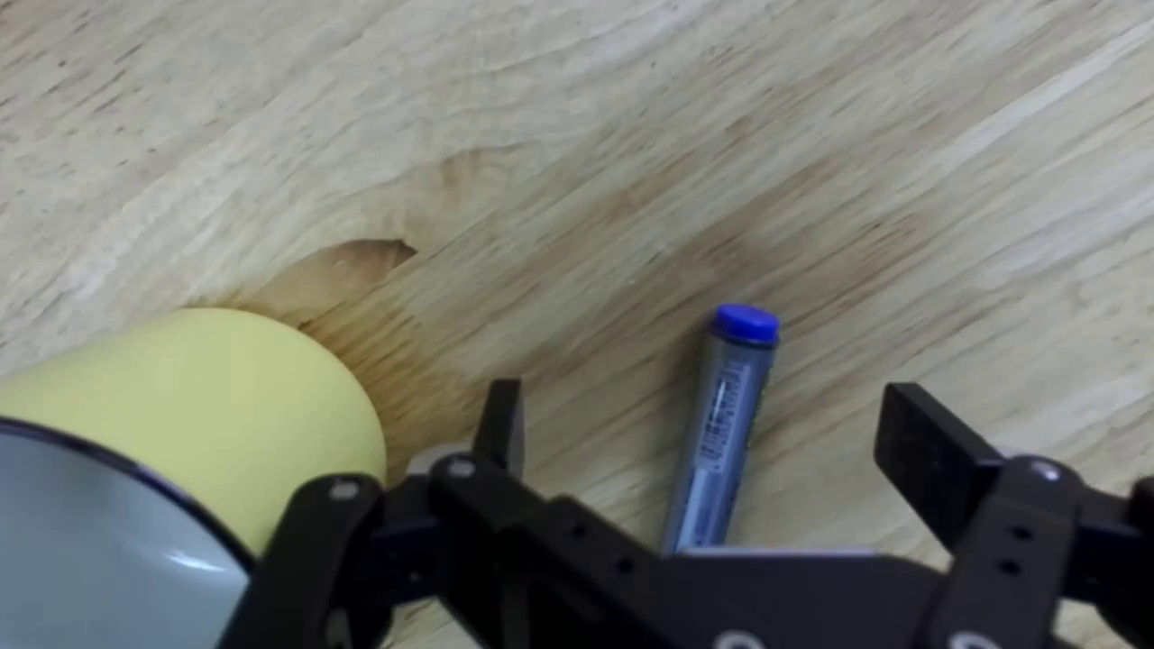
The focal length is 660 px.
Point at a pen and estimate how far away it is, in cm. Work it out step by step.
Position in the image: (718, 433)
Endpoints: (692, 425), (749, 439)
Span in pixels = √((749 − 692)² + (439 − 425)²) = 59 px
Actual span ≈ 1.5 cm
Distance = focal length × actual span / span in pixels = 660 × 1.5 / 59 = 16.8 cm
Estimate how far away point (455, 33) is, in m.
0.163
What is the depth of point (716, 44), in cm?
16.6
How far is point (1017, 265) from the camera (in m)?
0.187
